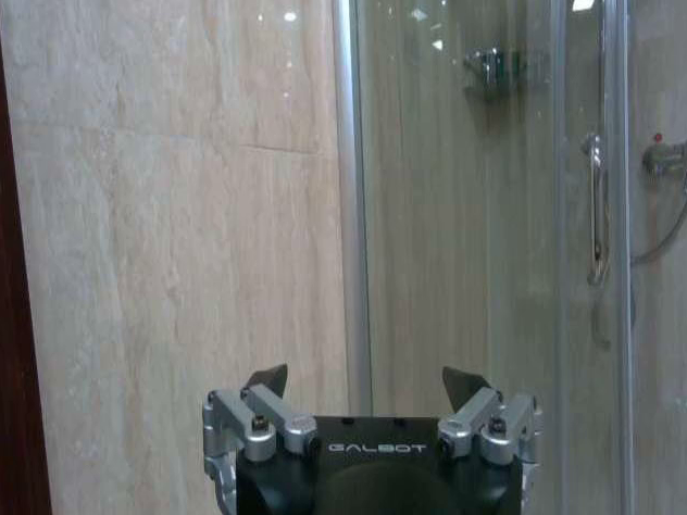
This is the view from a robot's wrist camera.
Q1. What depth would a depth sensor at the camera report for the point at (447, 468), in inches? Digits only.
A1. 4.5

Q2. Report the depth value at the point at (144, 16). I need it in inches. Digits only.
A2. 17.8

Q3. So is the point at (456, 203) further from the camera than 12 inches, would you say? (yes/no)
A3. Yes.

